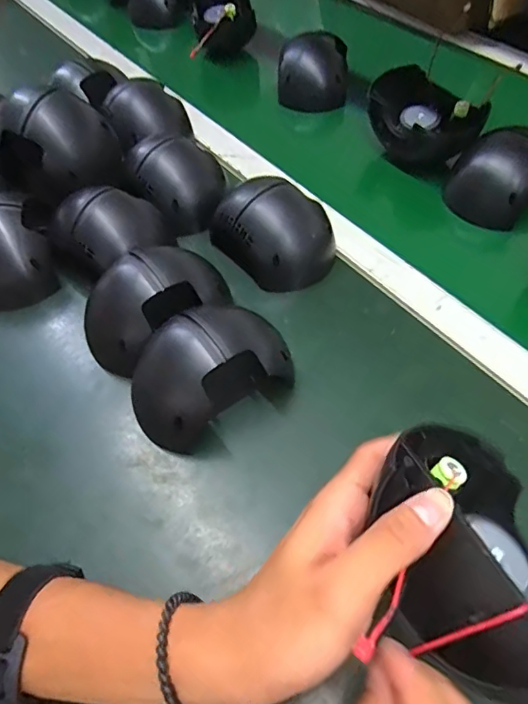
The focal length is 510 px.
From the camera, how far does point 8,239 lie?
1.536ft

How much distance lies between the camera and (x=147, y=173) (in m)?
0.512

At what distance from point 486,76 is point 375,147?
291 mm

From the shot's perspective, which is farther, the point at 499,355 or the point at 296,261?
the point at 296,261

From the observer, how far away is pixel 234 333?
386mm

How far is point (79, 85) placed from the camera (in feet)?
2.071

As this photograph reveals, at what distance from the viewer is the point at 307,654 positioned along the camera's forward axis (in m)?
0.207

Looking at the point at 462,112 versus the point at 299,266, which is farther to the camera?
the point at 462,112

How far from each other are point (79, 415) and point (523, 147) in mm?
495

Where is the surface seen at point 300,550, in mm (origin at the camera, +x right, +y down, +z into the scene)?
(17, 91, 233)

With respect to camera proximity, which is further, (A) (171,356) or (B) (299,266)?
(B) (299,266)

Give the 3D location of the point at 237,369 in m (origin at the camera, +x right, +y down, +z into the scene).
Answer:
(-0.019, 0.013, 0.364)

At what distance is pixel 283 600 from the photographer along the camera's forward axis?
0.220 metres

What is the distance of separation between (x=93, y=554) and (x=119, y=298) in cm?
19.3

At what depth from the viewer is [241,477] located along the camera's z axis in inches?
14.69

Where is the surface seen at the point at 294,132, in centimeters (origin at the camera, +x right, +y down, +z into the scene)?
(4.6, -32.5, 75.5)

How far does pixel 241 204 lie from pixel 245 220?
17 mm

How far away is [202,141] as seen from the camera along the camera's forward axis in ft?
2.071

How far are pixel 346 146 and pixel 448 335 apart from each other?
363 mm

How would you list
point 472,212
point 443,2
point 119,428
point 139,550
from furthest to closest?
point 443,2 → point 472,212 → point 119,428 → point 139,550

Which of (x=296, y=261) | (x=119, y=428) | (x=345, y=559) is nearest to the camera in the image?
(x=345, y=559)

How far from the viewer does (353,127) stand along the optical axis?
0.677 meters

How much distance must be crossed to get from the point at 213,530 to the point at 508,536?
18.6cm
